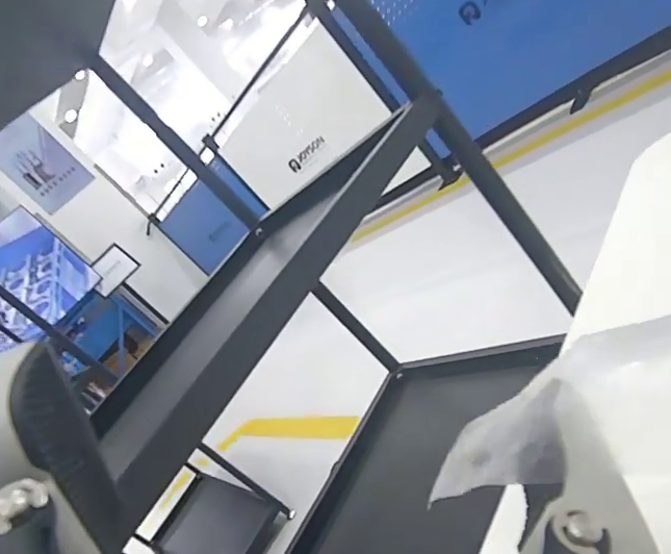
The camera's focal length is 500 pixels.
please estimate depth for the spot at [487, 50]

2.398 m, roughly.

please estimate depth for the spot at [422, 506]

0.584 m, roughly.

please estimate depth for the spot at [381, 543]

0.581 m, roughly.

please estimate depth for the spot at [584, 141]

2.077 m, roughly.

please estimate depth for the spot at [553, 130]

2.366 m, roughly.

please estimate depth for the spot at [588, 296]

0.285 m, roughly.

